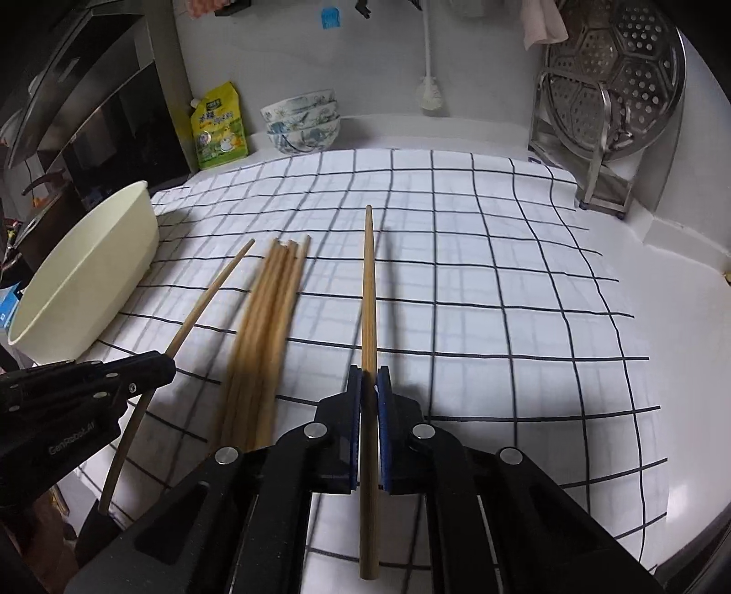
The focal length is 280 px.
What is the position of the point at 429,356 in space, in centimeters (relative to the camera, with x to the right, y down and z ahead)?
(3.6, 2.5, 15.7)

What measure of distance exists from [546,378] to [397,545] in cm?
12.0

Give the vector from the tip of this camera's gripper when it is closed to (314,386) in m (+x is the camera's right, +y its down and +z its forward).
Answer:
(-0.030, 0.005, 0.022)

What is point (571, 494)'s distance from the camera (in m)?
0.09

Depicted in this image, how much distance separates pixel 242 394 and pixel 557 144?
0.57 m

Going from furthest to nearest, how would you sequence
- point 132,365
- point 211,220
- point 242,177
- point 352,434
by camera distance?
point 242,177 > point 211,220 > point 132,365 > point 352,434

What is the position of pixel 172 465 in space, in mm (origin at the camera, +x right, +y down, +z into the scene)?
(-118, 93, 120)

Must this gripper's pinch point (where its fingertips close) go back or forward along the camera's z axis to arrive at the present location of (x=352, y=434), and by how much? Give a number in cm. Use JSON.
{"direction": "back", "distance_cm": 5.2}

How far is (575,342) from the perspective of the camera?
0.481 ft

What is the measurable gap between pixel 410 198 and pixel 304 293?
6.14 inches

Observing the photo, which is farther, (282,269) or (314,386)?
(282,269)

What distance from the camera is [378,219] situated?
24.9 cm

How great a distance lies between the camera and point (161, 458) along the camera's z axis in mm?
122

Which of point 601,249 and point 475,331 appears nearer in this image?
point 475,331

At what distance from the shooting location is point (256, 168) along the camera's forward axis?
0.35 meters

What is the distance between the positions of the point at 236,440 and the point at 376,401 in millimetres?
85

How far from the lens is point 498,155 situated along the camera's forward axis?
14.23 inches

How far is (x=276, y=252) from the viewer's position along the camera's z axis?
22.8cm

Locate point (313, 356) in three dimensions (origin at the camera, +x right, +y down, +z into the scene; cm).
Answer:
(-3.2, 2.7, 16.5)

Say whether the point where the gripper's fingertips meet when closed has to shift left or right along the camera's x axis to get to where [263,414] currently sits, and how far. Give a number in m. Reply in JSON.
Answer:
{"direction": "left", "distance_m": 0.058}

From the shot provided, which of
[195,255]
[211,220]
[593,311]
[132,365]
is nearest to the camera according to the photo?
[132,365]

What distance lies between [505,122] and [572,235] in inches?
11.93

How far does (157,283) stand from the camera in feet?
0.76

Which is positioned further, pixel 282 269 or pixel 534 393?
pixel 282 269

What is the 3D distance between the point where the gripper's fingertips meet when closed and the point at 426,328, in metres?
0.06

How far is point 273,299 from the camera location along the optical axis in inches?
7.62

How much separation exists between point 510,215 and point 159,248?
405mm
